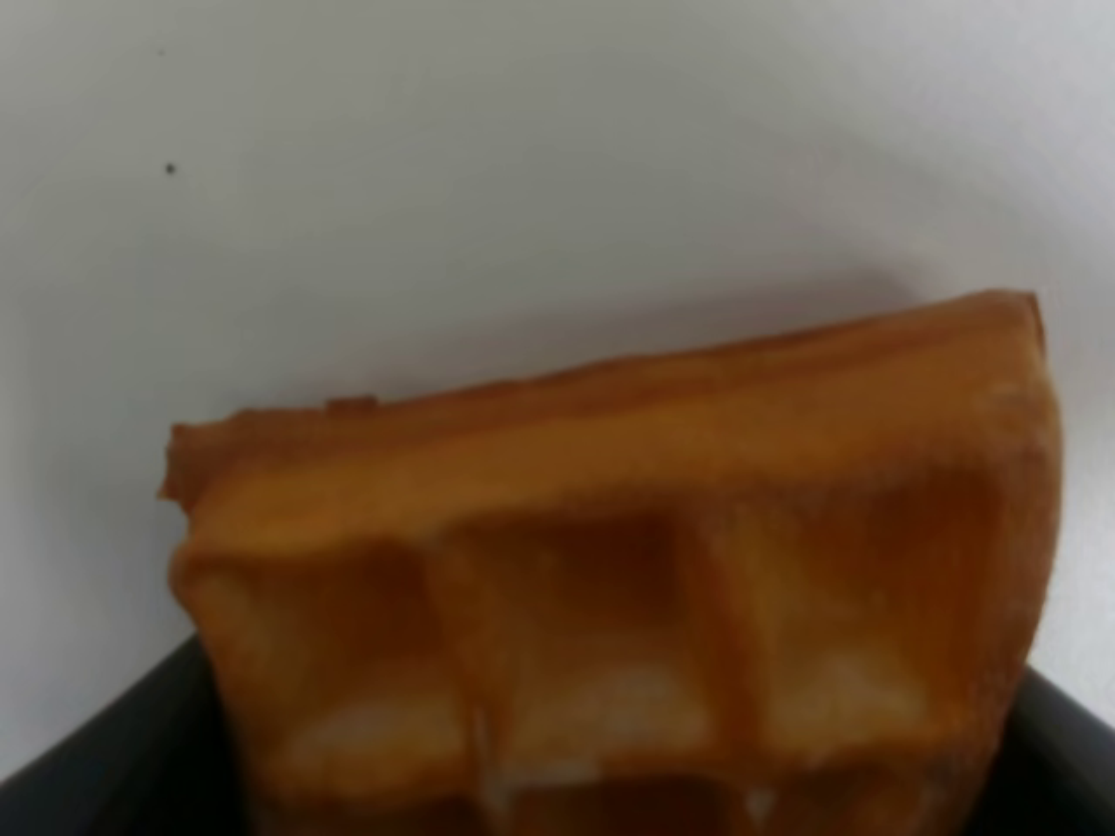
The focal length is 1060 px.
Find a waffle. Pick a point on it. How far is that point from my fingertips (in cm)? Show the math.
Where the fingertips would meet: at (583, 683), depth ≈ 12.0 cm
Waffle: at (628, 573), depth ≈ 8.8 cm
Ahead = object depth - fingertip depth = 8.8 - 12.0 = -3.2 cm
Right of the fingertips ≈ 0.3 cm
Down from the fingertips ≈ -1.7 cm
Straight-line distance = √(ahead² + right² + down²) = √((-3.2)² + 0.3² + (-1.7)²) = 3.6 cm
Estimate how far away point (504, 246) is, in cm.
10.8
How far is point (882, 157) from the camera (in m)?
0.102
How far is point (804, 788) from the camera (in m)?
0.089
